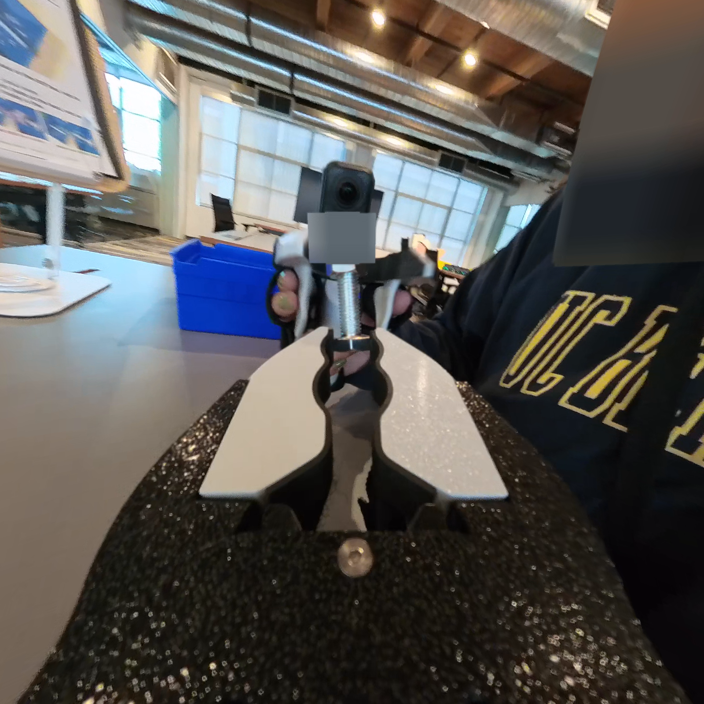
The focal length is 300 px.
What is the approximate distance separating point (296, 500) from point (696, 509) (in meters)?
0.188

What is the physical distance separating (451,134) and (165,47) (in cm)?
422.1

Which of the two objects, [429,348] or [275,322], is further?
[429,348]

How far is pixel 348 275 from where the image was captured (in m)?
0.126

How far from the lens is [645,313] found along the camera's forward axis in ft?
0.602

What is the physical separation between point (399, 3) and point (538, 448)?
485.9 centimetres

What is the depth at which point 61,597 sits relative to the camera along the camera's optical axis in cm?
12.7

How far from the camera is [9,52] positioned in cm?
35.5

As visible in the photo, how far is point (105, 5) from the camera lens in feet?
10.982

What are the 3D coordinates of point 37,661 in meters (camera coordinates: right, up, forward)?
(-0.117, -0.115, 0.110)

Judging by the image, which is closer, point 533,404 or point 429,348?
point 533,404

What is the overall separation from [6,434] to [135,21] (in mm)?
5966

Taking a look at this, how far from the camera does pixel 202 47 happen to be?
12.853 feet

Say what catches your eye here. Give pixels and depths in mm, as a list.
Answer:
- grey table (95, 381): 266 mm

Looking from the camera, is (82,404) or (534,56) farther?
(534,56)

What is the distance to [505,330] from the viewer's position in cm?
28.8

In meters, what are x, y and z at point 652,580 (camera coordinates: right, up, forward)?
(0.148, -0.112, 0.145)

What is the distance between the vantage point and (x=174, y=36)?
3806mm
